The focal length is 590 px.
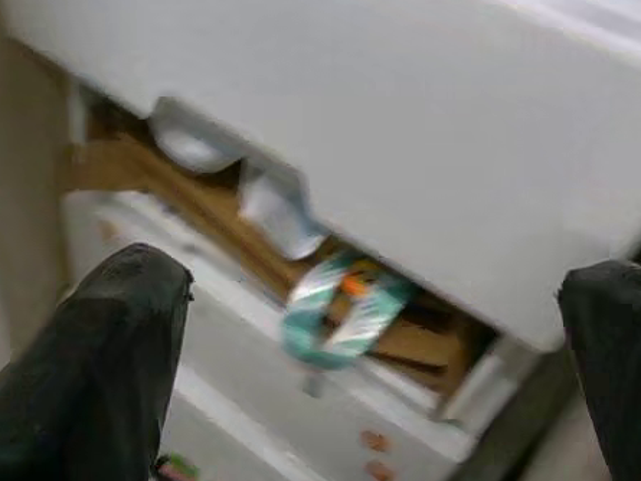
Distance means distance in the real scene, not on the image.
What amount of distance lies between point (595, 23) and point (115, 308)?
20.3cm

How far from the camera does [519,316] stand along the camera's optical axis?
0.287 m

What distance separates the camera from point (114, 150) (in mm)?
449

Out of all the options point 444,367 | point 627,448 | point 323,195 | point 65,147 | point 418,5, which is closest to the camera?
point 627,448

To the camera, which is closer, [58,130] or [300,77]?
[300,77]

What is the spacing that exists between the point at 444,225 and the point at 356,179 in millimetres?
50

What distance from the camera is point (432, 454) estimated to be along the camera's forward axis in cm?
42.3

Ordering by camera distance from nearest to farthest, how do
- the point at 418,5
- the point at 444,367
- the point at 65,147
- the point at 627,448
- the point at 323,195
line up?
the point at 627,448, the point at 418,5, the point at 323,195, the point at 444,367, the point at 65,147

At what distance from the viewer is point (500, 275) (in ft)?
0.918

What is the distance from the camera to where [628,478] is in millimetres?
79

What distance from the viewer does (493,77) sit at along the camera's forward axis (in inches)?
9.16

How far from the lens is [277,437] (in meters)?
0.533

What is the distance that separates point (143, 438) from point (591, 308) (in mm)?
69

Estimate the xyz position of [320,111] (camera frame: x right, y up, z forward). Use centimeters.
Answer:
(0.0, 6.3, 28.5)

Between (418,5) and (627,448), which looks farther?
(418,5)

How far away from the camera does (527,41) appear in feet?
0.719

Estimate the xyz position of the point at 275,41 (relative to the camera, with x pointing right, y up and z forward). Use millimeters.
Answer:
(-21, 94, 278)

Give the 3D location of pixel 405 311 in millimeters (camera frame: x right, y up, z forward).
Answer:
(54, -46, 371)

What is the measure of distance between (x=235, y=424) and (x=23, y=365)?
20.52 inches

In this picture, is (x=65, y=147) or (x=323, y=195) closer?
(x=323, y=195)

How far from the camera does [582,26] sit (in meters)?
0.208

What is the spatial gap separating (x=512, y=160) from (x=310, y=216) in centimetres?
14.5
